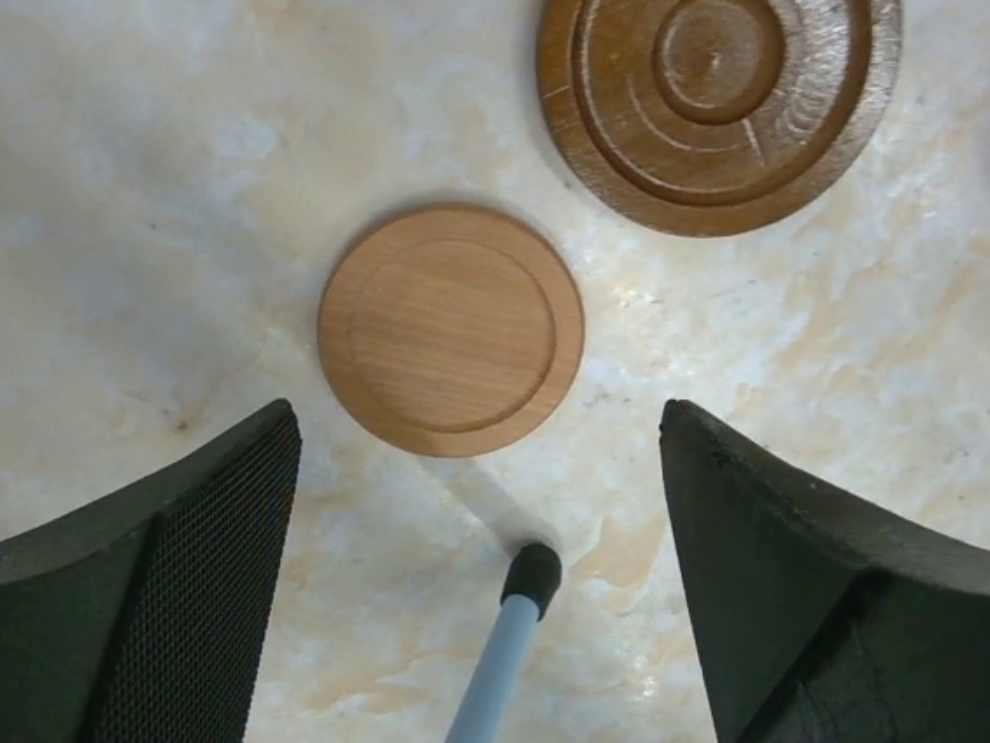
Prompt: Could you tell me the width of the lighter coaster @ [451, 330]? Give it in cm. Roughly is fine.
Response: 9 cm

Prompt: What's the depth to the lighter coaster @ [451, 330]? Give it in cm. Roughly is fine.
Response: 26 cm

